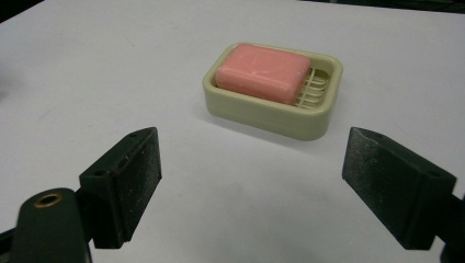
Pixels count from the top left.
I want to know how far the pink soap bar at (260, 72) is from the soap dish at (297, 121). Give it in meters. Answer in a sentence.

The Euclidean distance from the pink soap bar at (260, 72) to the soap dish at (297, 121) measures 0.054 m.

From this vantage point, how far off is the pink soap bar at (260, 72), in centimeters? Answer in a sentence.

The estimated depth of the pink soap bar at (260, 72) from the camera is 21.1 cm.

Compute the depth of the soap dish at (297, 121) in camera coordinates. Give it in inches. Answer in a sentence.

The estimated depth of the soap dish at (297, 121) from the camera is 7.8 in.

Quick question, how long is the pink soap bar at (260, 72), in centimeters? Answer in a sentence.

Measured end to end, the pink soap bar at (260, 72) is approximately 7.6 cm.

